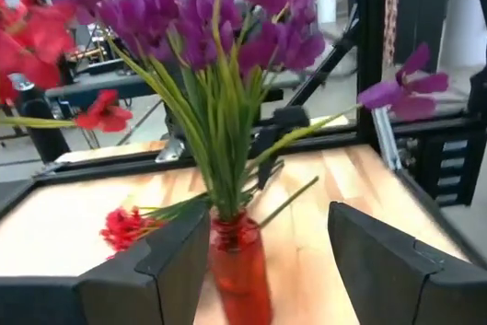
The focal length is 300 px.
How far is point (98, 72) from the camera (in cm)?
106.3
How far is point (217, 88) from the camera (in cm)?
18.7
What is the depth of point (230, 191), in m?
0.230
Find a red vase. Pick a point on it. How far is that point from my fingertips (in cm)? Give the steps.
Where the fingertips would meet: pixel (270, 214), depth: about 11.0 cm
Red vase: pixel (240, 261), depth: about 24.9 cm
Forward = object depth - fingertip depth = 24.9 - 11.0 = 13.9 cm
Right of the fingertips: about -1.2 cm
Down from the fingertips: about 6.4 cm
Total distance = sqrt(forward^2 + right^2 + down^2) = sqrt(13.9^2 + (-1.2)^2 + 6.4^2) = 15.3 cm
